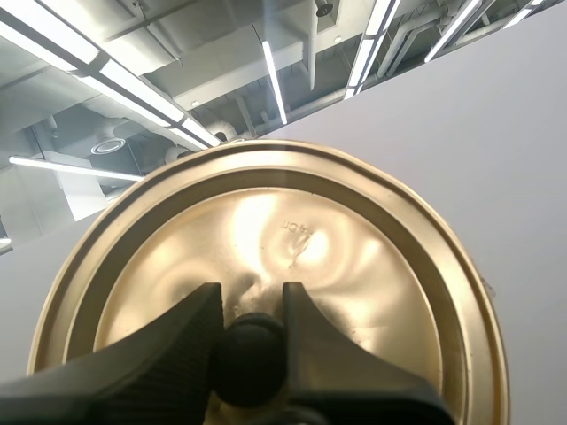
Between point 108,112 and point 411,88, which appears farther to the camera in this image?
point 108,112

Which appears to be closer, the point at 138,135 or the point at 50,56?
the point at 50,56

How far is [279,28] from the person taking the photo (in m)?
2.034

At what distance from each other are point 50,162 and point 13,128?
33.6 centimetres

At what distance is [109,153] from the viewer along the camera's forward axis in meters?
2.756

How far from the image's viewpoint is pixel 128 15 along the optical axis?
4.943ft

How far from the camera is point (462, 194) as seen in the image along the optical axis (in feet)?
0.969

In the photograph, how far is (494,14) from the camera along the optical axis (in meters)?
2.627

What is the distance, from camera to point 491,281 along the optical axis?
267mm

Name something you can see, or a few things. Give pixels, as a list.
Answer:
- gold lid (353, 266)

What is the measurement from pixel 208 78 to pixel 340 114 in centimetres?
213.7

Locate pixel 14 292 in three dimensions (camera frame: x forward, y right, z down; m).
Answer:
(0.359, -0.287, 0.090)

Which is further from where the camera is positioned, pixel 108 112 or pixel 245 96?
pixel 245 96

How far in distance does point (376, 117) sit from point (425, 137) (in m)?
0.051

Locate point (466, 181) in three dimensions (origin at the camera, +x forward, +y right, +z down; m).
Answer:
(0.299, 0.155, -0.023)

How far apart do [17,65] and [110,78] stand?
511mm

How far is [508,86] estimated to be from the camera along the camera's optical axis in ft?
1.058

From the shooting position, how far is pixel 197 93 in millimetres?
2410
